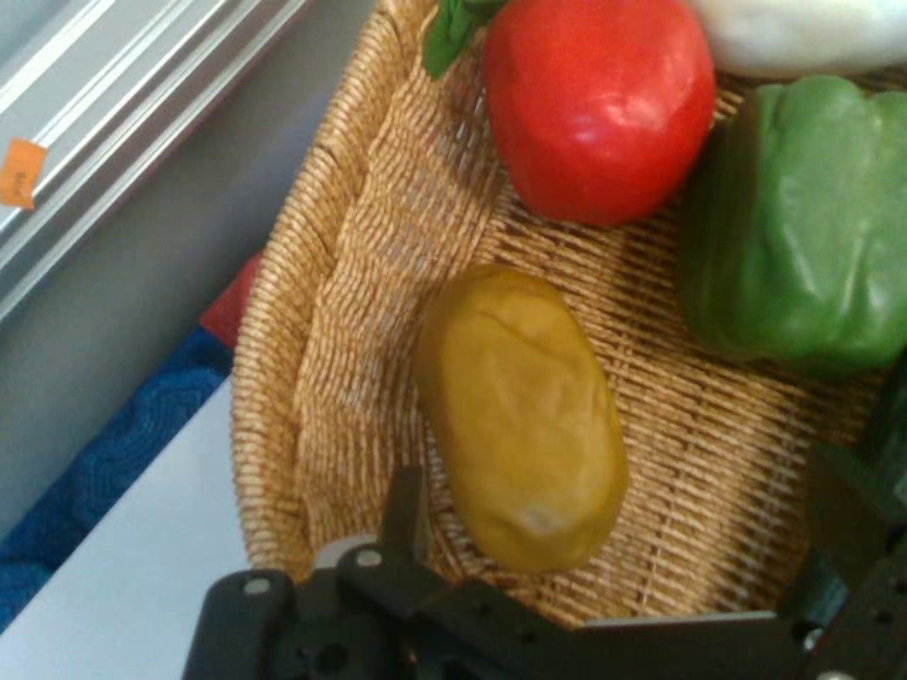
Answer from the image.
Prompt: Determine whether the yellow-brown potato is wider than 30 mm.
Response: yes

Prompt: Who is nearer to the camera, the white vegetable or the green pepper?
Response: the green pepper

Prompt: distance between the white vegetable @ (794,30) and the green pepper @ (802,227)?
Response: ~84 mm

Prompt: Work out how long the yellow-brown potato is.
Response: ~90 mm

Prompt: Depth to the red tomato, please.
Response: ~244 mm

